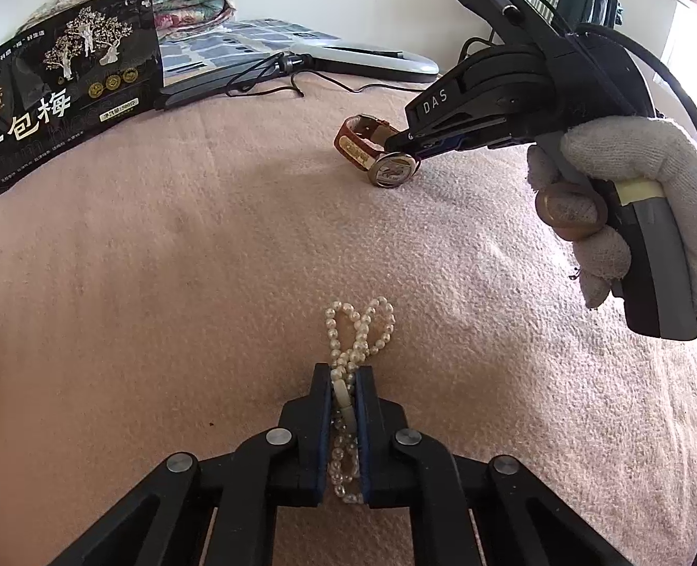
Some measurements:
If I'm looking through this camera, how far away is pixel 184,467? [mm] It's 61 mm away.
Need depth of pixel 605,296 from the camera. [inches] Estimated at 4.6 in.
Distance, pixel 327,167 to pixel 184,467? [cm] Straight line: 19.6 cm.
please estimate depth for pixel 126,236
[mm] That's 148 mm.
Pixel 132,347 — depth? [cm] 11.1 cm.
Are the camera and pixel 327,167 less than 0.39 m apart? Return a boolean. True
